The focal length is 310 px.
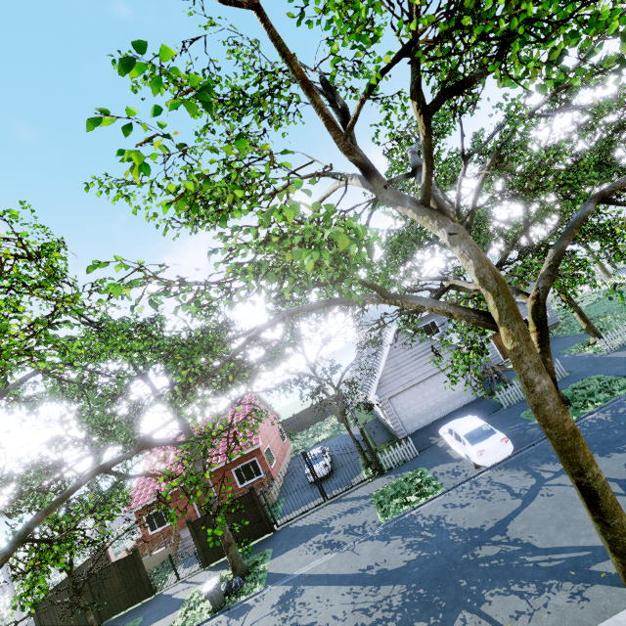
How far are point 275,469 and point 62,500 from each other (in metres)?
18.3

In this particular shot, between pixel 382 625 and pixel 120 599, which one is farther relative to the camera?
pixel 120 599

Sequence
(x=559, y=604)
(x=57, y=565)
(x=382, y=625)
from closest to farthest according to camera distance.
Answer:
(x=559, y=604), (x=382, y=625), (x=57, y=565)

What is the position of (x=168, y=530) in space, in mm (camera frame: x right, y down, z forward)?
(-9377, 14145, 20344)

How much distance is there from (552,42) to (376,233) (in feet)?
11.6

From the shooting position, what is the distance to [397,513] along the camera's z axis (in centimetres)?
1312

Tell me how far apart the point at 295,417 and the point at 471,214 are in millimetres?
32111

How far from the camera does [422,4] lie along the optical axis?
463 cm

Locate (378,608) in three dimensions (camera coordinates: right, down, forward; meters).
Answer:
(1.88, 8.54, 9.04)

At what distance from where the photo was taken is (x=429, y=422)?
1914cm

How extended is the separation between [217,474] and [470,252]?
23430mm

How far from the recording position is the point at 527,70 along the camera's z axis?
165 inches

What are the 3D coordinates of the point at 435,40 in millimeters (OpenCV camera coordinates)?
(1906, -4229, 4859)

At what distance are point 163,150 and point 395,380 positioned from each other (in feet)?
62.6

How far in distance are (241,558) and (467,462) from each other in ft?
36.8

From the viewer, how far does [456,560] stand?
30.5ft

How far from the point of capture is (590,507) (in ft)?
15.4

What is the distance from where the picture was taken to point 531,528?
908 cm

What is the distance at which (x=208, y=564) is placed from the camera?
16594 millimetres

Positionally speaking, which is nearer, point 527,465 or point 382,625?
point 382,625

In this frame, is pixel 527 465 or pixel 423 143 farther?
pixel 527 465

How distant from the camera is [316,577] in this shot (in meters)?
11.7

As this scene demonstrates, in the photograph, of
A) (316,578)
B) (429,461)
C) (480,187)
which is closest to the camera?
(316,578)
